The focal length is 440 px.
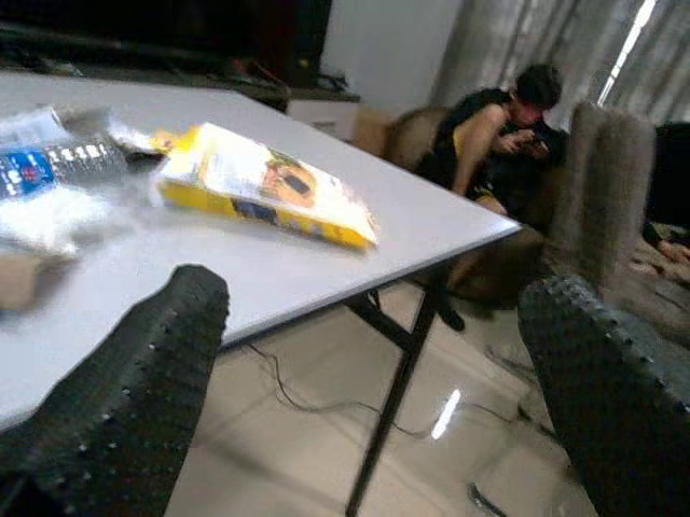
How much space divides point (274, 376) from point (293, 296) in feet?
3.05

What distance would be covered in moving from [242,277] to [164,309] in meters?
0.27

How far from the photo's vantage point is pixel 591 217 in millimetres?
790

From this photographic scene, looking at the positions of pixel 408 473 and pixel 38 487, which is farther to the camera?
pixel 408 473

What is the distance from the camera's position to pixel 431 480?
3.346ft

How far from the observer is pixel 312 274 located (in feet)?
1.19

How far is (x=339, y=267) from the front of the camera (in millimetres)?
383

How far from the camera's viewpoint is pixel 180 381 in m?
0.07

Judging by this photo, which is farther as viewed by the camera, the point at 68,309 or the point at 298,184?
the point at 298,184

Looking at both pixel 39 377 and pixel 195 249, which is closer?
pixel 39 377

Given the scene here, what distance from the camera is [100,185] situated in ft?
1.19

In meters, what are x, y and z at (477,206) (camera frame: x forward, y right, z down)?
(0.646, 0.196, -0.066)

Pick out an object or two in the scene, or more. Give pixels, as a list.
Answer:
- person [507,120]

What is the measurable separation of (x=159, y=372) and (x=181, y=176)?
1.127 ft

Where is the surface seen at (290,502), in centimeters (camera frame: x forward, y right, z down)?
(89.4, -11.2, 52.1)

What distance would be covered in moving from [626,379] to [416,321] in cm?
63.0

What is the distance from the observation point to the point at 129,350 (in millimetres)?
63

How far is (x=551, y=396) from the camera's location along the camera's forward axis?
0.09 metres
